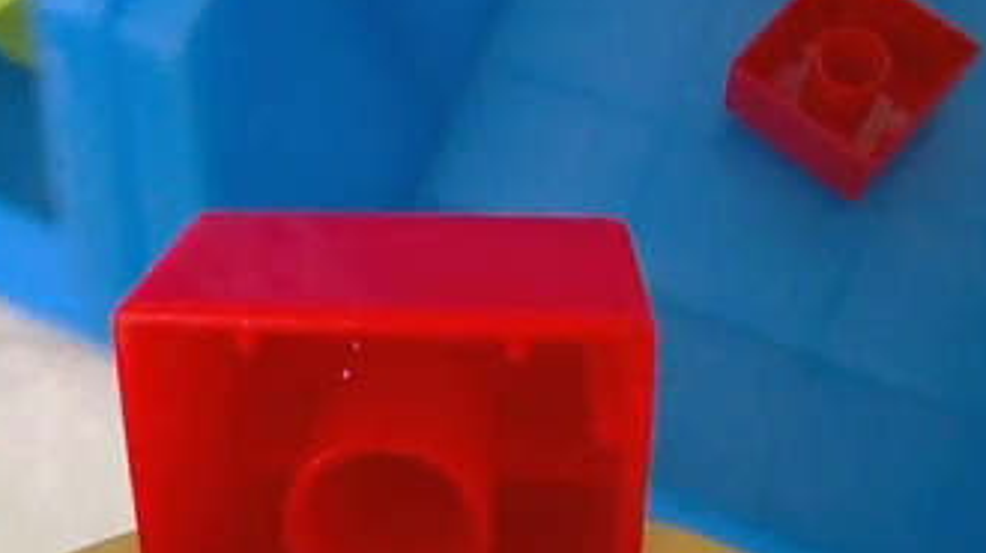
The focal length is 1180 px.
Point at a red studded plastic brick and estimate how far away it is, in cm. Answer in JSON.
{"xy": [853, 64], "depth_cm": 21.7}
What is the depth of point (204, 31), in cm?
14.6
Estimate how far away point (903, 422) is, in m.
0.213
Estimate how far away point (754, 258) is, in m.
0.227
